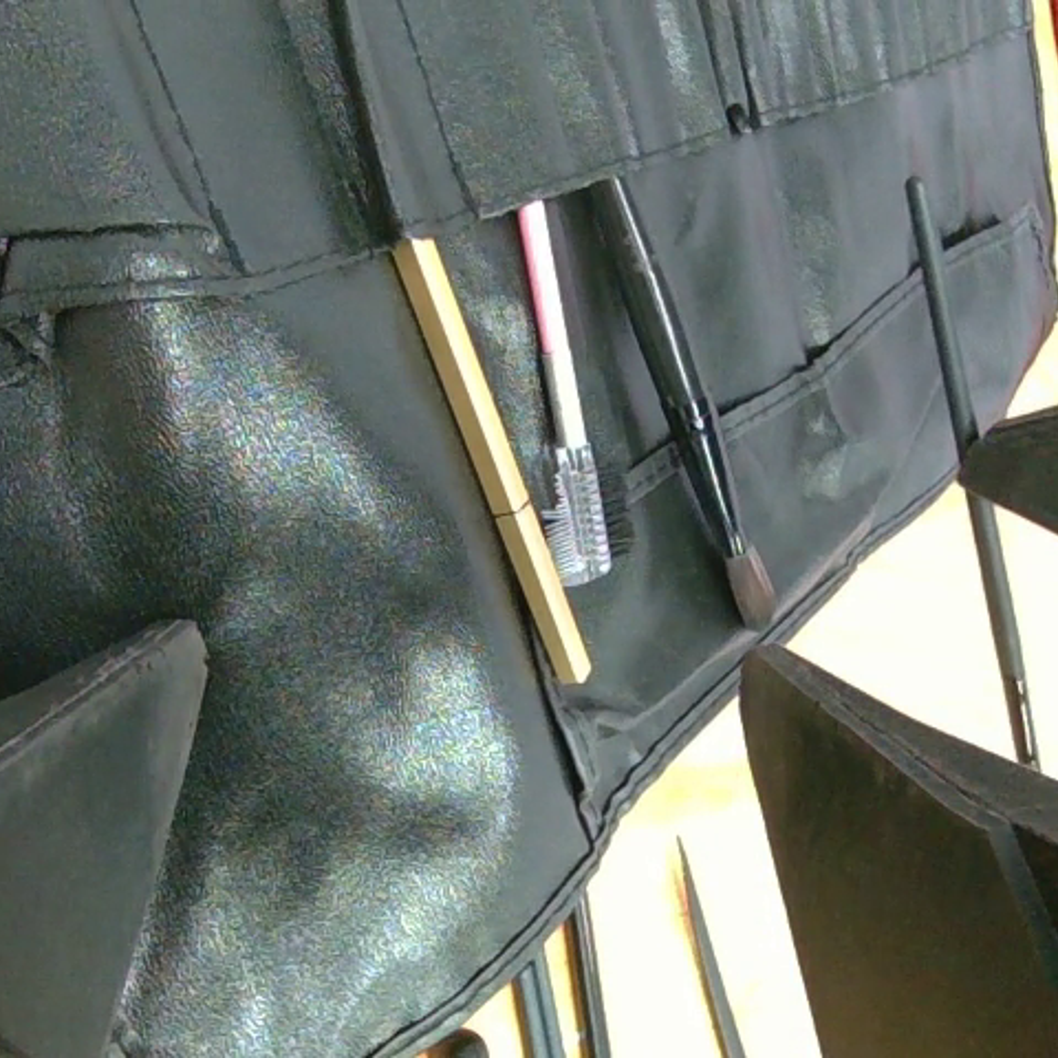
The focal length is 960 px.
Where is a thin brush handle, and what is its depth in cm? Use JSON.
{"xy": [534, 225], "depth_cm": 19.5}
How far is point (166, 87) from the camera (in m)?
0.14
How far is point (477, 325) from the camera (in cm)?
19.0
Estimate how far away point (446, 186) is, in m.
0.18
